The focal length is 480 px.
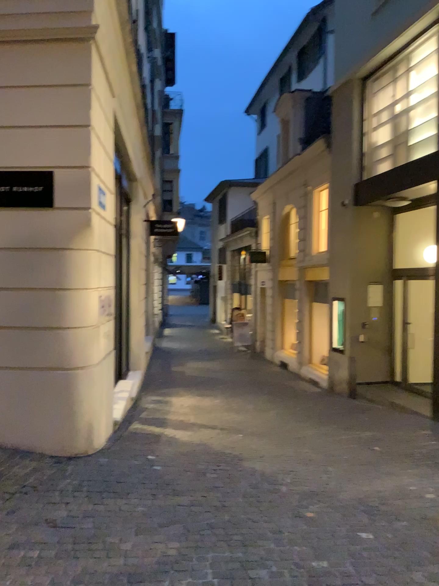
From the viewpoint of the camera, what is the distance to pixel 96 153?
4.56 meters

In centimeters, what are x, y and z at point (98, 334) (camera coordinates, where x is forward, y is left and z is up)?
(475, 118, -47)

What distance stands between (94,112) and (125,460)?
323cm

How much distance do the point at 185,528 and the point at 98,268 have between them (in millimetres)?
2501

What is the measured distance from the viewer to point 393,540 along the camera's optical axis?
3143 millimetres

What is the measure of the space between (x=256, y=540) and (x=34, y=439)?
2.50 meters

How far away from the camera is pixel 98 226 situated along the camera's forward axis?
462 cm

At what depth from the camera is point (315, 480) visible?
4.34 meters

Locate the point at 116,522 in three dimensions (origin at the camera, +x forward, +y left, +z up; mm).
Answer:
(3254, 686, -1580)

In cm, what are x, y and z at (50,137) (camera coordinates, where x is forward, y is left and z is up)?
(456, 159, 140)

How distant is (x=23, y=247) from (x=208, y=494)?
280 centimetres

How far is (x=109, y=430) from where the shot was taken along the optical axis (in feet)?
16.3

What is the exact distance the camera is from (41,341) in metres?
4.61

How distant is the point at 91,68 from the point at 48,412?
3266mm

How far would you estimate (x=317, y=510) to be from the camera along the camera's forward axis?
361 centimetres

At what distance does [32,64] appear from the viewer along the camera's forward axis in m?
4.55

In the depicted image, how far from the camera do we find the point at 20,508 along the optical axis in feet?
11.1
